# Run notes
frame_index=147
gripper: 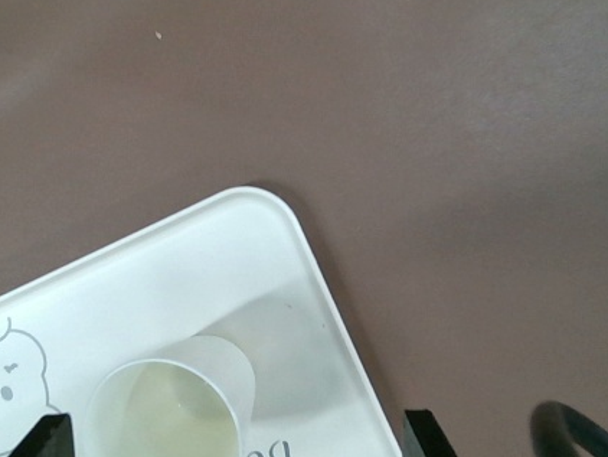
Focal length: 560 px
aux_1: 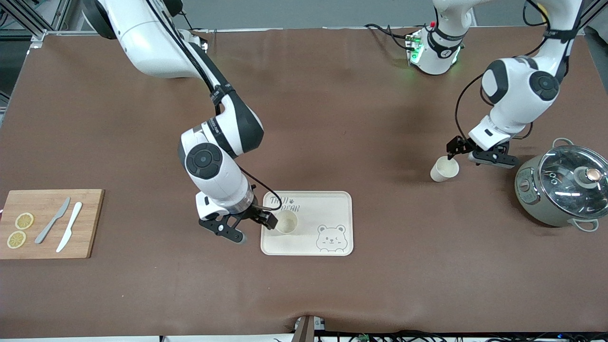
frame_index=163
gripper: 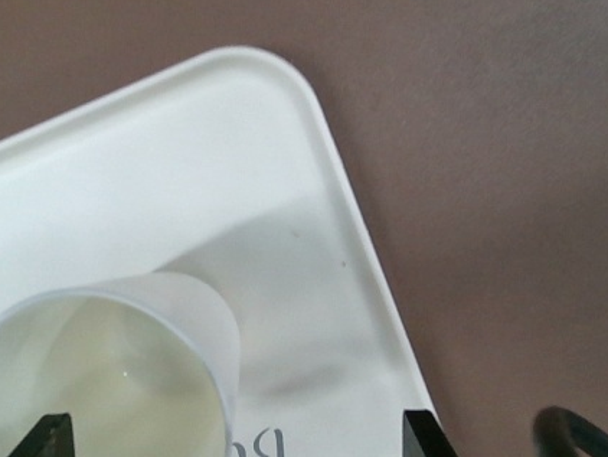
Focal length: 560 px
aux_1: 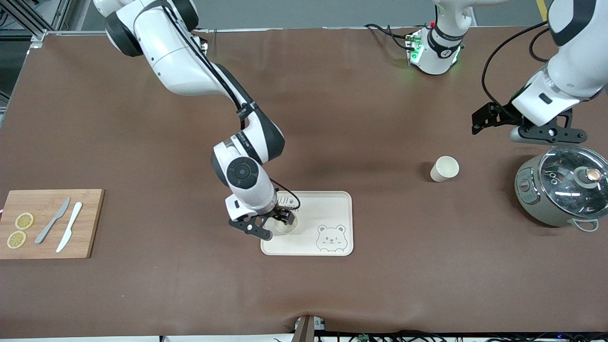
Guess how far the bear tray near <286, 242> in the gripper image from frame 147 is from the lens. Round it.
The camera is 32 cm from the bear tray near <286, 242> in the gripper image from frame 147.
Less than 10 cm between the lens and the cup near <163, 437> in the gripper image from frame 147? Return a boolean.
false
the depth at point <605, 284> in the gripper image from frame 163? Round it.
22 cm from the camera.
